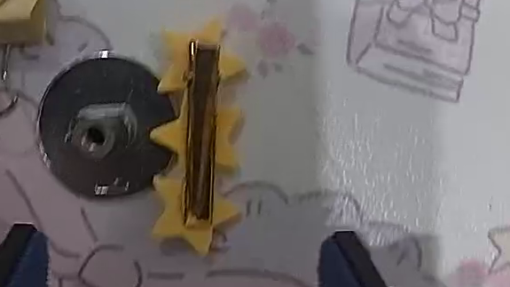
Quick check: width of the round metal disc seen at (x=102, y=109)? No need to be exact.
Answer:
Around 3 centimetres across.
